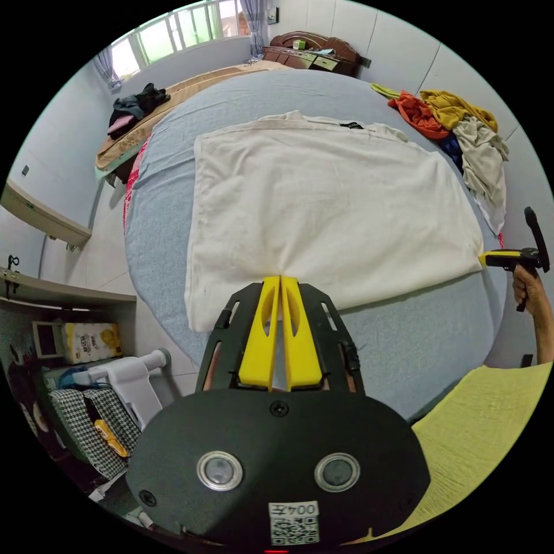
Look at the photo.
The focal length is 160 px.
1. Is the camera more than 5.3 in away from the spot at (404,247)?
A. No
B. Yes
B
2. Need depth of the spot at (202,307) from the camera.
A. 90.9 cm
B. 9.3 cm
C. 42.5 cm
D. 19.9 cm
D
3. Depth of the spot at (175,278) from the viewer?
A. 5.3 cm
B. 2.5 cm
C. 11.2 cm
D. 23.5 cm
D
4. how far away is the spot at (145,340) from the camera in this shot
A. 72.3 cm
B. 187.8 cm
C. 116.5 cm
C
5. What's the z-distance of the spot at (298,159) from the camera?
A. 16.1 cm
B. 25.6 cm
B
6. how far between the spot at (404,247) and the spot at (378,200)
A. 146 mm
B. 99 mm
B
